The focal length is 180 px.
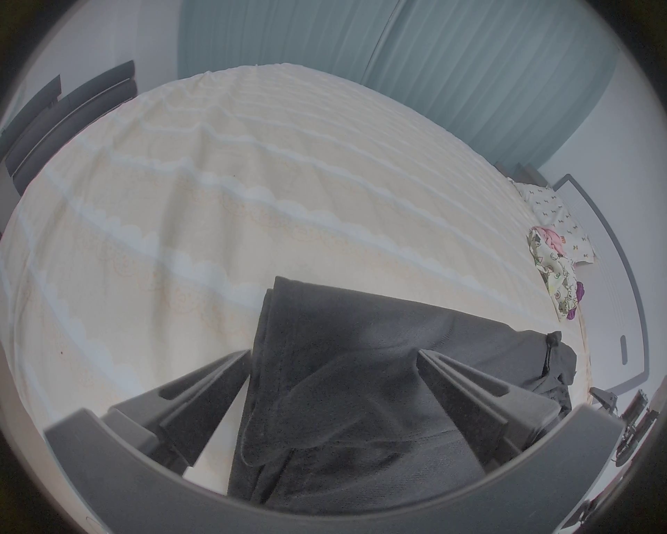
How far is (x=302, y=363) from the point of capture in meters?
0.09

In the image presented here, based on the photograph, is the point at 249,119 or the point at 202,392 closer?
the point at 202,392

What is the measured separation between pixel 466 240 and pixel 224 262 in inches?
10.91

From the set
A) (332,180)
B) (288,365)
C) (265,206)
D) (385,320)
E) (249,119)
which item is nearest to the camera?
(288,365)

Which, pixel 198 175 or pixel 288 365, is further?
pixel 198 175

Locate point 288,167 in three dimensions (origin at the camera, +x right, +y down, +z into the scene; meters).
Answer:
(-0.044, -0.101, 0.164)

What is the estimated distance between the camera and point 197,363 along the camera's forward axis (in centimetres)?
7.4

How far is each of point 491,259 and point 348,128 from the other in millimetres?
313

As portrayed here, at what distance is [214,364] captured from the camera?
6.7 centimetres

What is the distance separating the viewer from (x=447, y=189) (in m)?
0.27

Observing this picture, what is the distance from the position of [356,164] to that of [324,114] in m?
0.17

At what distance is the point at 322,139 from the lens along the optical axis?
21.2 centimetres

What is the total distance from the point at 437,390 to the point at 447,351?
5.7 cm

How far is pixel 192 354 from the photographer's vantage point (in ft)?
0.24

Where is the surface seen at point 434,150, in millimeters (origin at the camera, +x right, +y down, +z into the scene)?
(269, -308, 382)

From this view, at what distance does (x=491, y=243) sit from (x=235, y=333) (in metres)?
0.37

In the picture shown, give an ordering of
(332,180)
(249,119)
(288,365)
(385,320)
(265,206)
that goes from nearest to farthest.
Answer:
1. (288,365)
2. (385,320)
3. (265,206)
4. (332,180)
5. (249,119)

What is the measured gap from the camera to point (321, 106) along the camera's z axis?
0.962 ft

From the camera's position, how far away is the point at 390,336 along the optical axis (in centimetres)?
10.9

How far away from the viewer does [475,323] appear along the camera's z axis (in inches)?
5.22

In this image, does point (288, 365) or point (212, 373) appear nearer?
point (212, 373)

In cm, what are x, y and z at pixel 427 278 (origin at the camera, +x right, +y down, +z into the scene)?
(8.7, 1.0, 15.3)

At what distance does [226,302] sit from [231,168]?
125 millimetres
